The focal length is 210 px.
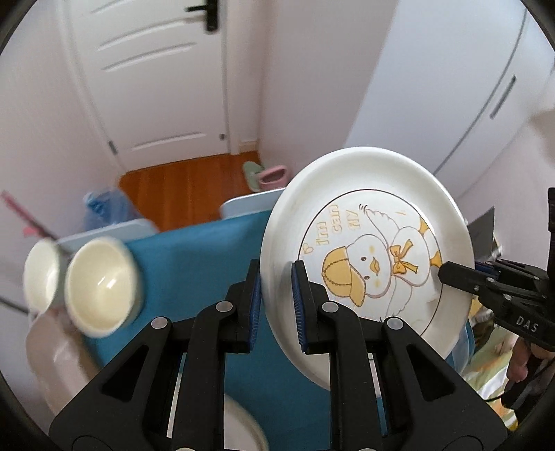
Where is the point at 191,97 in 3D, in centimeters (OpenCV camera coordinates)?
(-45.9, -64.6, 92.0)

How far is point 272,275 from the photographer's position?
0.113 meters

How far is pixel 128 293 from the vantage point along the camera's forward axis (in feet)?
0.693

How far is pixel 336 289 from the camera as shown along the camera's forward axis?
0.138m

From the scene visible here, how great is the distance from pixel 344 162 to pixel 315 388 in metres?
0.247

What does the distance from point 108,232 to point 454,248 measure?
1.295 ft

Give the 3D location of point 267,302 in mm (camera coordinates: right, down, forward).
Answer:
(-6, 45, 109)

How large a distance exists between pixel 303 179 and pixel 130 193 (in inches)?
55.52

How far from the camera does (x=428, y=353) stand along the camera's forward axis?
1.88 inches

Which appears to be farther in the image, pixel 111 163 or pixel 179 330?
pixel 111 163

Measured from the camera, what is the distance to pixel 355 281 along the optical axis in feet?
0.463

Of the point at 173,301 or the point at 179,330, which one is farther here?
the point at 173,301

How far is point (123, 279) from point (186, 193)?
1.063 meters

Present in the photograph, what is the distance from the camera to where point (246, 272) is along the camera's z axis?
257mm

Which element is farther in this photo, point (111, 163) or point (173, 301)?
point (111, 163)

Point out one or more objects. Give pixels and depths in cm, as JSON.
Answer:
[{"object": "plate", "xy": [368, 264], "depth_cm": 14.5}]

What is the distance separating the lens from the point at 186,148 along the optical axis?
1.219 metres

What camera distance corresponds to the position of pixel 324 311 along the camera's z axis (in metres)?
0.073
